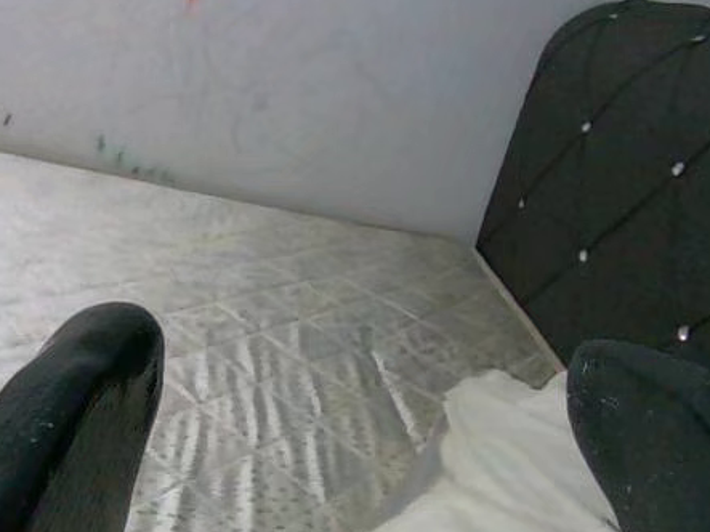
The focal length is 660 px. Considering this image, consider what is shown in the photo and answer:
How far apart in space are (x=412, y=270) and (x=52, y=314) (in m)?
0.682

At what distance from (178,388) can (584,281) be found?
25.68 inches

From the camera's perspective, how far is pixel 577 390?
0.334 ft

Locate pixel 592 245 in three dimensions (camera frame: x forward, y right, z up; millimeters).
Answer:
(1048, 374, 31)

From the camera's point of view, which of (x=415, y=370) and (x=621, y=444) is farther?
(x=415, y=370)

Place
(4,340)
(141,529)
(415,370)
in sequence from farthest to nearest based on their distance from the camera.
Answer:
1. (415,370)
2. (4,340)
3. (141,529)

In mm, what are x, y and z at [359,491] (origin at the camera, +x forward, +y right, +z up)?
(682, 5, -240)

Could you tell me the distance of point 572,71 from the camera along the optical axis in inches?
47.71

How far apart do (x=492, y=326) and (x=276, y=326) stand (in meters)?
0.404

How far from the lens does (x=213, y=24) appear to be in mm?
1280

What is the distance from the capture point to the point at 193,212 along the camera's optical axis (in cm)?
126.6

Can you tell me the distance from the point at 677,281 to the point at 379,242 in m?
0.636

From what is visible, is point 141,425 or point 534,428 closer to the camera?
point 141,425

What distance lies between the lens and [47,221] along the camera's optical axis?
106.8cm

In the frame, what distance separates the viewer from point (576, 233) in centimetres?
110.1

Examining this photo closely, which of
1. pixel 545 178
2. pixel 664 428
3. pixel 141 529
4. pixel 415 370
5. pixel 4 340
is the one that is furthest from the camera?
pixel 545 178

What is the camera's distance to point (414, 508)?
0.489m

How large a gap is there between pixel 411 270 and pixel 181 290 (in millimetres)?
481

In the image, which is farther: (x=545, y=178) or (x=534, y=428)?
(x=545, y=178)

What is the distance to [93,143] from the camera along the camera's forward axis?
1336mm

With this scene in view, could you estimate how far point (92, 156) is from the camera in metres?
1.346

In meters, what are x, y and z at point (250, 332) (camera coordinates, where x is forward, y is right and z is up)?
(0.922, -0.150, -0.095)

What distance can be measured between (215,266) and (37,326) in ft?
1.104
